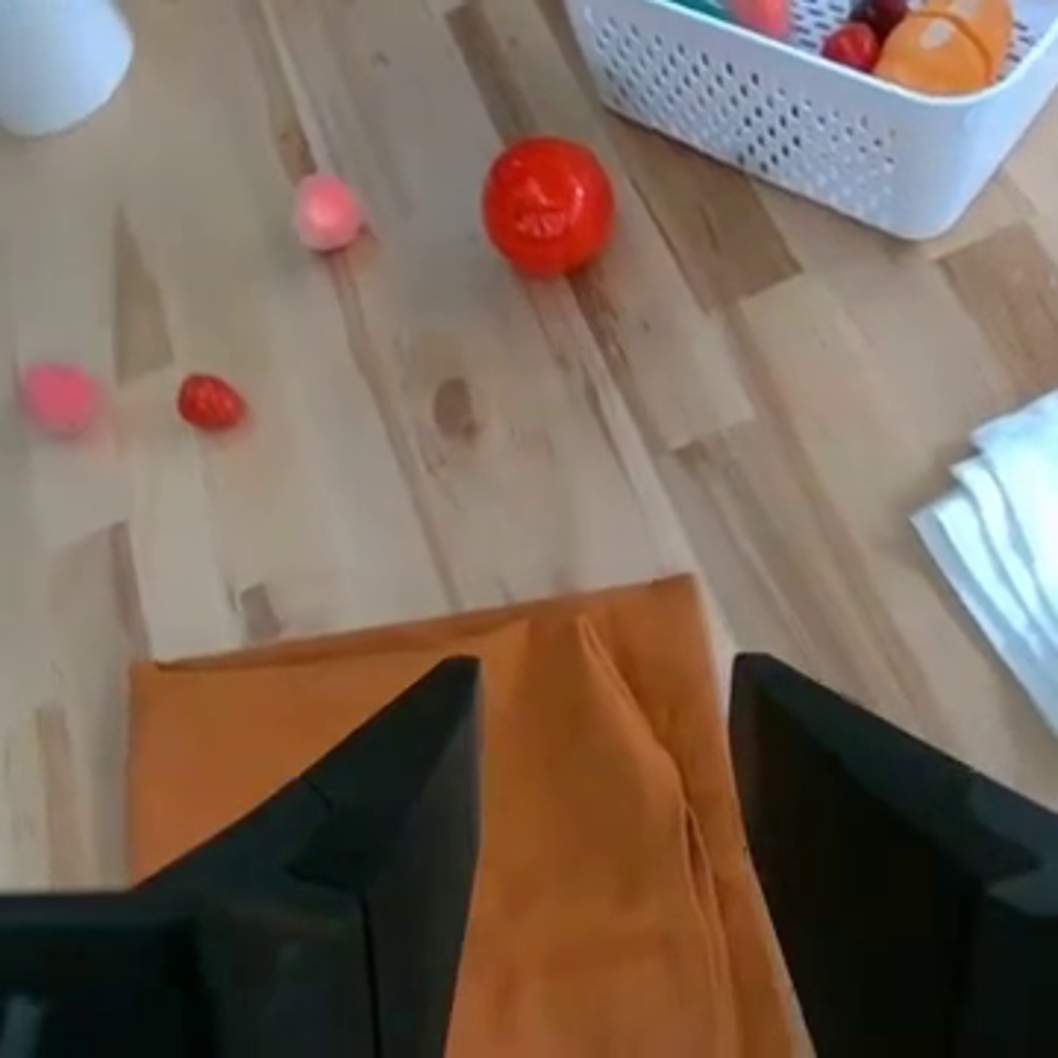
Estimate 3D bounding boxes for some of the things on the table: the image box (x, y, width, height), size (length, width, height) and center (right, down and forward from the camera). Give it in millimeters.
- red strawberry: [176, 373, 71, 59]; [25, 18, 20]; [-139, -54, 421] mm
- pink ball: [294, 173, 70, 80]; [30, 24, 27]; [-89, -140, 437] mm
- pink ball: [21, 364, 82, 74]; [31, 27, 23]; [-218, -57, 442] mm

